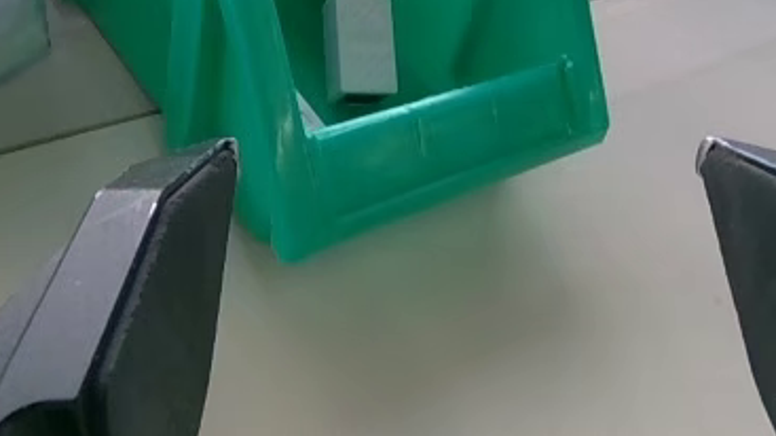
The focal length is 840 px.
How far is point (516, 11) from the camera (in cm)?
27.1
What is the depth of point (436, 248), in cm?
25.4
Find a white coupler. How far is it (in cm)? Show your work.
Pixel: (358, 45)
Edges: (324, 44), (393, 40)
Size in the image = sqrt((393 - 324)^2 + (44 - 40)^2) = 69 px
Actual size ≈ 2.3 cm
Distance from the camera = focal length * actual size / size in the image = 840 * 2.3 / 69 = 28.0 cm
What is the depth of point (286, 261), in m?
0.205
